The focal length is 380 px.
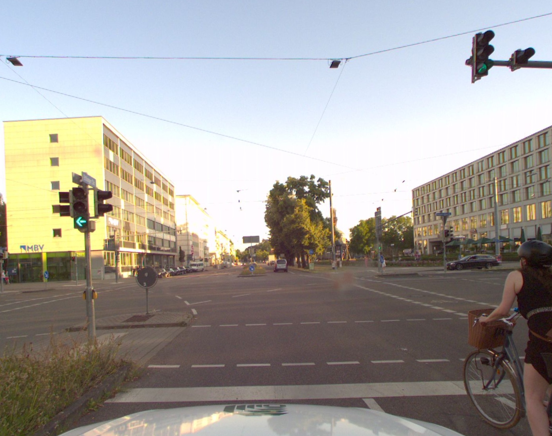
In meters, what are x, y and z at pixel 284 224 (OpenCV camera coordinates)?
(1.23, 1.31, 64.37)

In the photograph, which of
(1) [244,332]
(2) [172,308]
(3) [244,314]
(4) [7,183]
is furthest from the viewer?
(4) [7,183]

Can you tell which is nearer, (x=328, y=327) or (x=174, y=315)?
(x=328, y=327)

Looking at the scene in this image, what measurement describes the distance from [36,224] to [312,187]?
142 ft

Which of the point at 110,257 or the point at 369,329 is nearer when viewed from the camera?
the point at 369,329

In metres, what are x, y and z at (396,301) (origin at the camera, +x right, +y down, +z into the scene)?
(4.26, 3.00, 13.75)

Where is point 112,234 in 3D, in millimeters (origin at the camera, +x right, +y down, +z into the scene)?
(-24390, 2451, 55109)

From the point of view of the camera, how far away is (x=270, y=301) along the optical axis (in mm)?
14775

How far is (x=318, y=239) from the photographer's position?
6040 cm

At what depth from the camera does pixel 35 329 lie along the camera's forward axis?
9903 millimetres

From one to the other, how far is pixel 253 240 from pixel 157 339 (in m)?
38.6

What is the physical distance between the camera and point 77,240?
51488 mm

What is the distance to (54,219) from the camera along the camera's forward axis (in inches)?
2031

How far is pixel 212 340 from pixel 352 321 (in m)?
3.89

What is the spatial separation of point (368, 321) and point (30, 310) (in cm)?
1374

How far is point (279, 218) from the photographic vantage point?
7028 cm

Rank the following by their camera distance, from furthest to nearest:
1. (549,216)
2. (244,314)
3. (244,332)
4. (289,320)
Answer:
(549,216)
(244,314)
(289,320)
(244,332)

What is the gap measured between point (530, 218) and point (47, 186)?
84.8 m

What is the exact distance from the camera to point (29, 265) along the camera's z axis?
50.8 m

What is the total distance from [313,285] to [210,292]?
6.00 metres

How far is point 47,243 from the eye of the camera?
168 feet

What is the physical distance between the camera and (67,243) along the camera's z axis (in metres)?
51.3

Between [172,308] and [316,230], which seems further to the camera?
[316,230]
